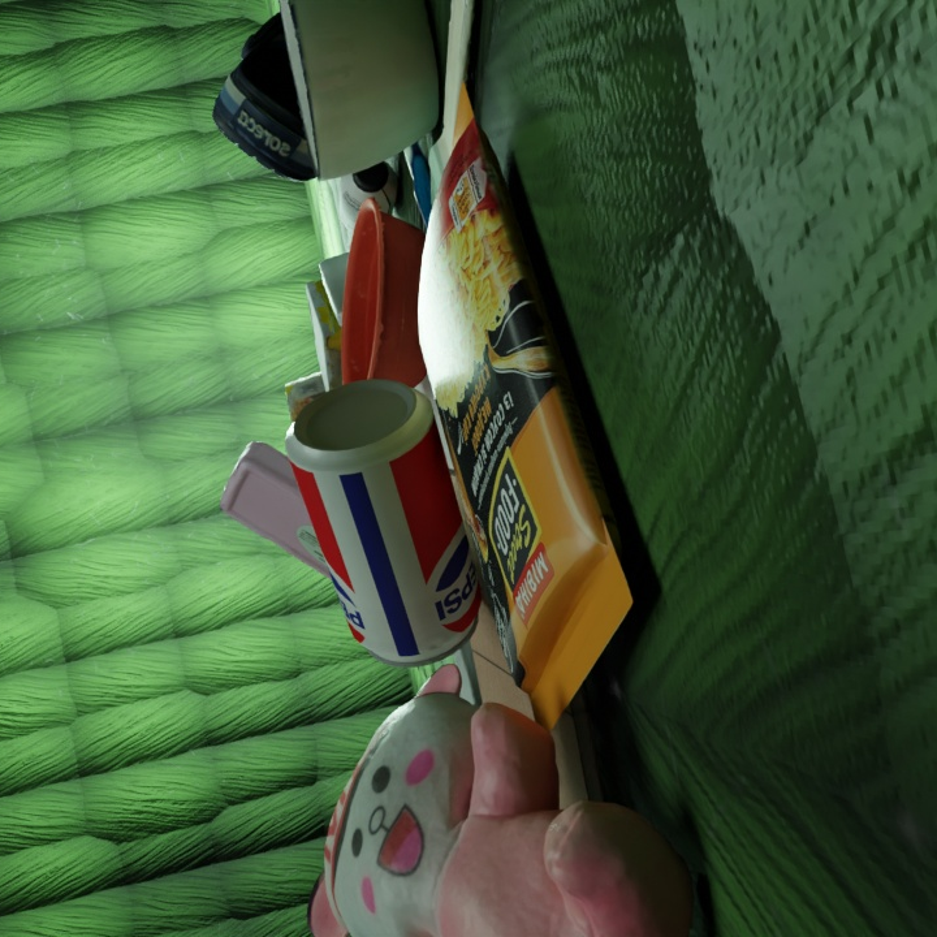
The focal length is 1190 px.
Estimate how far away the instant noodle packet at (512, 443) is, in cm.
48.1
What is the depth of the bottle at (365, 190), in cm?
85.6
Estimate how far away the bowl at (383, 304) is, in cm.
72.4
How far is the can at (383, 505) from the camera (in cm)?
57.8
